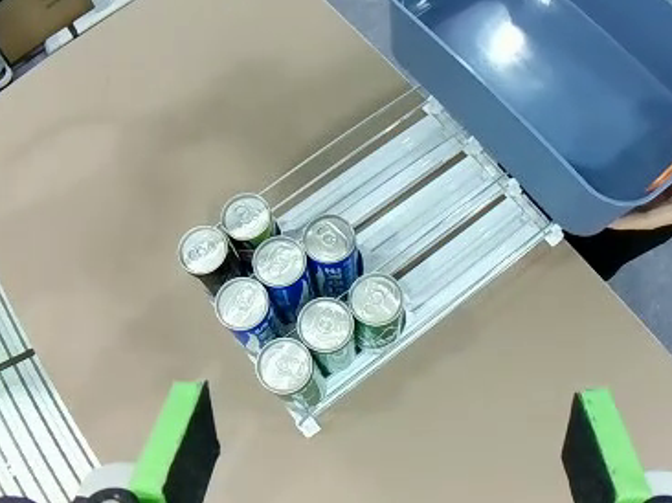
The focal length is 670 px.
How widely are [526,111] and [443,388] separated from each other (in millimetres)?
316

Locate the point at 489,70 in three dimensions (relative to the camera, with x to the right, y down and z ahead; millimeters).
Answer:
(144, -170, 594)

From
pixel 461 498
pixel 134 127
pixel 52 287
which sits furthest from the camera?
pixel 134 127

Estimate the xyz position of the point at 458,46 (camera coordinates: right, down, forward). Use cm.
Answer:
(11.6, -19.6, 60.5)

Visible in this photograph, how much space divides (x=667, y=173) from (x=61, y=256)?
0.702m

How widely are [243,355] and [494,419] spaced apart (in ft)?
0.953

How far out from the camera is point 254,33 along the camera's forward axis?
0.901 meters

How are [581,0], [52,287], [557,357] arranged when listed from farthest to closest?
1. [52,287]
2. [557,357]
3. [581,0]

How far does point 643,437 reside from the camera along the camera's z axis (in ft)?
2.207

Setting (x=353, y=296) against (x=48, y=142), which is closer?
(x=353, y=296)

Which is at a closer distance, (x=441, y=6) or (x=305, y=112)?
(x=441, y=6)

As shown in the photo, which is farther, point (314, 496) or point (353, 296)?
point (314, 496)

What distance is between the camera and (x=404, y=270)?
76.1cm

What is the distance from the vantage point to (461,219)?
774 mm

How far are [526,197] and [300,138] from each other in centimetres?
29.4

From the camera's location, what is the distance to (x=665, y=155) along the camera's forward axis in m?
0.542

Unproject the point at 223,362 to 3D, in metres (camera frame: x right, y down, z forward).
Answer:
(-0.130, 0.127, 0.742)

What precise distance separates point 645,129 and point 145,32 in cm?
70.8

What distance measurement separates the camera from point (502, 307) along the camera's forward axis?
0.739 m

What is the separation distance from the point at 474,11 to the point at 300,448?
496 millimetres

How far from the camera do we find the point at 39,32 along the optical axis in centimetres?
195.4

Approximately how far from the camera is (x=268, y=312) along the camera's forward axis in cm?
61.1

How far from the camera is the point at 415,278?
2.474ft
